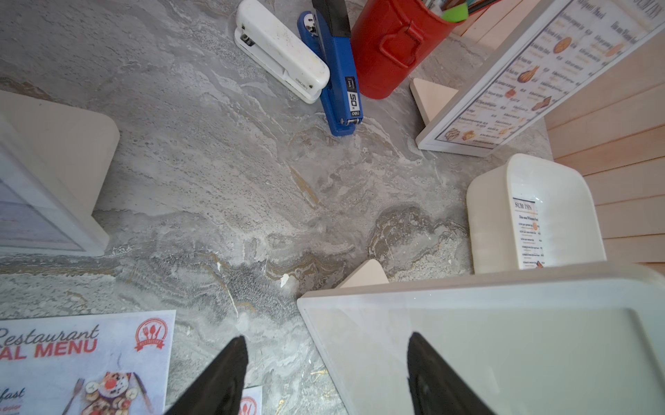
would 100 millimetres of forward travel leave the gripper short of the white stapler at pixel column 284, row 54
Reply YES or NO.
YES
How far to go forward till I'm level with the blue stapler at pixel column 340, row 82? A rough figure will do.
To be level with the blue stapler at pixel column 340, row 82, the gripper must still advance 218 millimetres.
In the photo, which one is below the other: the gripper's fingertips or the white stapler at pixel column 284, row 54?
The gripper's fingertips appear below the white stapler at pixel column 284, row 54 in the photo.
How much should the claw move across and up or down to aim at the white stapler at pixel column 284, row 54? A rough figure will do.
The end effector points straight at the white stapler at pixel column 284, row 54 after shifting 41 millimetres left and 115 millimetres up.
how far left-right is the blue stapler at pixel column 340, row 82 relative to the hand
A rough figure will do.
The left-right offset of the blue stapler at pixel column 340, row 82 with respect to the end effector is 15 millimetres right.
